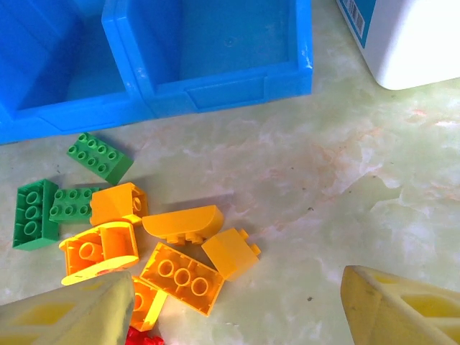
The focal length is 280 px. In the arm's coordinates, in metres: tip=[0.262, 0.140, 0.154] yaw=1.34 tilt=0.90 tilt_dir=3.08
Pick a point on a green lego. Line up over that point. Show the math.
Green lego: pixel (70, 208)
Going straight down, the gripper lands at: (275, 296)
Error right in the picture ~ -0.185 m
Error up in the picture ~ 0.080 m
Picture right, in the arm's axes = (cos(yaw), sin(yaw)) = (cos(1.34), sin(1.34)) = (0.229, 0.973)
Picture up, in the arm's axes = (-sin(yaw), cos(yaw)) = (-0.973, 0.229)
Move = error right * picture right + error up * picture up = -0.185 * (0.229, 0.973) + 0.080 * (-0.973, 0.229) = (-0.120, -0.162) m
New position = tip + move = (0.262, 0.140) + (-0.120, -0.162) = (0.142, -0.022) m
Length of the move = sqrt((-0.120)**2 + (-0.162)**2) = 0.202 m
Lined up before the move (within 0.02 m)? 0.202 >= 0.02, so no
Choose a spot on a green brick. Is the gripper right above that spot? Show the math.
Green brick: pixel (90, 151)
Going straight down, the gripper lands at: (275, 296)
Error right in the picture ~ -0.178 m
Error up in the picture ~ 0.140 m
Picture right, in the arm's axes = (cos(yaw), sin(yaw)) = (cos(1.34), sin(1.34)) = (0.229, 0.973)
Picture up, in the arm's axes = (-sin(yaw), cos(yaw)) = (-0.973, 0.229)
Move = error right * picture right + error up * picture up = -0.178 * (0.229, 0.973) + 0.140 * (-0.973, 0.229) = (-0.177, -0.141) m
New position = tip + move = (0.262, 0.140) + (-0.177, -0.141) = (0.085, -0.001) m
Length of the move = sqrt((-0.177)**2 + (-0.141)**2) = 0.226 m
Lined up (within 0.02 m)? 0.226 >= 0.02, so no
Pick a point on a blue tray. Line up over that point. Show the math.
Blue tray: pixel (159, 57)
Going straight down, the gripper lands at: (275, 296)
Error right in the picture ~ -0.090 m
Error up in the picture ~ 0.213 m
Picture right, in the arm's axes = (cos(yaw), sin(yaw)) = (cos(1.34), sin(1.34)) = (0.229, 0.973)
Picture up, in the arm's axes = (-sin(yaw), cos(yaw)) = (-0.973, 0.229)
Move = error right * picture right + error up * picture up = -0.090 * (0.229, 0.973) + 0.213 * (-0.973, 0.229) = (-0.228, -0.039) m
New position = tip + move = (0.262, 0.140) + (-0.228, -0.039) = (0.034, 0.101) m
Length of the move = sqrt((-0.228)**2 + (-0.039)**2) = 0.231 m
Lined up before the move (within 0.02 m)? 0.231 >= 0.02, so no
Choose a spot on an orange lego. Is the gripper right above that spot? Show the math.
Orange lego: pixel (173, 272)
Going straight down, the gripper lands at: (275, 296)
Error right in the picture ~ -0.076 m
Error up in the picture ~ 0.018 m
Picture right, in the arm's axes = (cos(yaw), sin(yaw)) = (cos(1.34), sin(1.34)) = (0.229, 0.973)
Picture up, in the arm's axes = (-sin(yaw), cos(yaw)) = (-0.973, 0.229)
Move = error right * picture right + error up * picture up = -0.076 * (0.229, 0.973) + 0.018 * (-0.973, 0.229) = (-0.035, -0.070) m
New position = tip + move = (0.262, 0.140) + (-0.035, -0.070) = (0.227, 0.070) m
Length of the move = sqrt((-0.035)**2 + (-0.070)**2) = 0.078 m
Lined up (within 0.02 m)? 0.078 >= 0.02, so no
